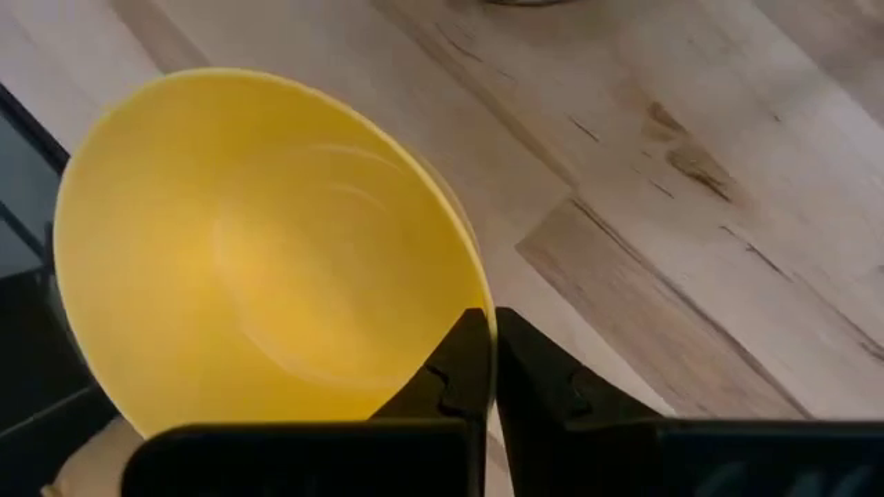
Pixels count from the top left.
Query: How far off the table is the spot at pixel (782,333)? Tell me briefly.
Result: Its height is 0.0 centimeters.
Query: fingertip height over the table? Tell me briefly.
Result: The drop is 11.2 centimeters.
